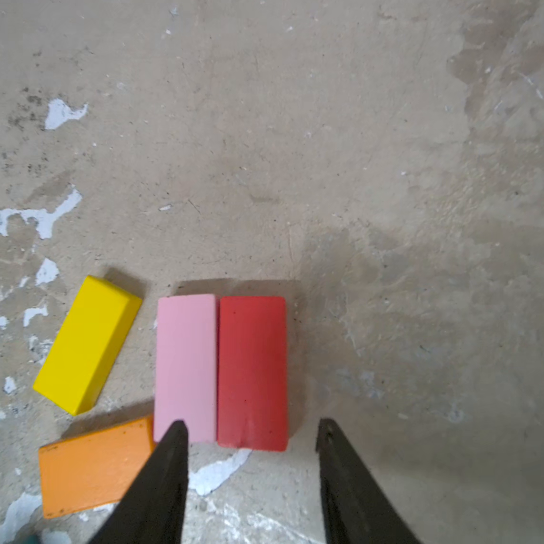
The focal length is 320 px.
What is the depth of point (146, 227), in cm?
18.1
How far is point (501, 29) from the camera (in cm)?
16.6
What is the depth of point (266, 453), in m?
0.15
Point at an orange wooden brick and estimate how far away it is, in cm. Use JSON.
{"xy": [91, 465], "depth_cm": 14.6}
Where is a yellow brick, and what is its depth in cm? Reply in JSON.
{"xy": [72, 378], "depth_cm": 15.6}
